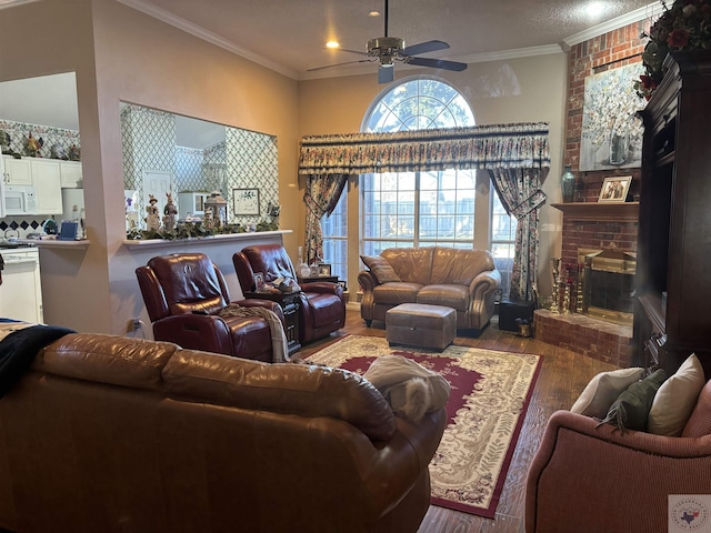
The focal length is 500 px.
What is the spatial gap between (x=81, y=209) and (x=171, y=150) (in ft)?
5.66

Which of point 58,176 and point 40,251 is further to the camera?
point 58,176

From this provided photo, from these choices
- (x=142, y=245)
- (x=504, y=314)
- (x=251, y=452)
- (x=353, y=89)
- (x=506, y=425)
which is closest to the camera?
(x=251, y=452)

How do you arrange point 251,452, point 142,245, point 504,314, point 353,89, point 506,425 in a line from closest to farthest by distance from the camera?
point 251,452
point 506,425
point 142,245
point 504,314
point 353,89

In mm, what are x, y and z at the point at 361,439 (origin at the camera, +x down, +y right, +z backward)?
(529, 19, -1536)

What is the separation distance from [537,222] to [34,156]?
6950mm

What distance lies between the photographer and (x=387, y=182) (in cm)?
705

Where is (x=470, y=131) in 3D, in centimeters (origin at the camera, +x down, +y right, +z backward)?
(-169, 144, -627)

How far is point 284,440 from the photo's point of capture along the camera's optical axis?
1.56m

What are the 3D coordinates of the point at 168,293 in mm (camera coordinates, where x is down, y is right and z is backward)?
(237, -1627, -4355)

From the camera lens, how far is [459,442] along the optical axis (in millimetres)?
3139

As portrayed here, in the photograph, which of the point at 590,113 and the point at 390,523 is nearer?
the point at 390,523

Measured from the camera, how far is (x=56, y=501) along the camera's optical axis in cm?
203

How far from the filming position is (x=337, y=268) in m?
7.59

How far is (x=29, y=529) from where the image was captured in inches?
84.4

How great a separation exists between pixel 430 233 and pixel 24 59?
15.9 ft

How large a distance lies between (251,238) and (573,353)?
3974 mm

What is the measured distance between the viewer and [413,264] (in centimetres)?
642

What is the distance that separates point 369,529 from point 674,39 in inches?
97.5

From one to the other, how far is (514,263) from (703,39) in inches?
156

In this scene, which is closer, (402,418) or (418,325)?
(402,418)

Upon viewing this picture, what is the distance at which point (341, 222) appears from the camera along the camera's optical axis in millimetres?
7414

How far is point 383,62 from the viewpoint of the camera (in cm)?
402
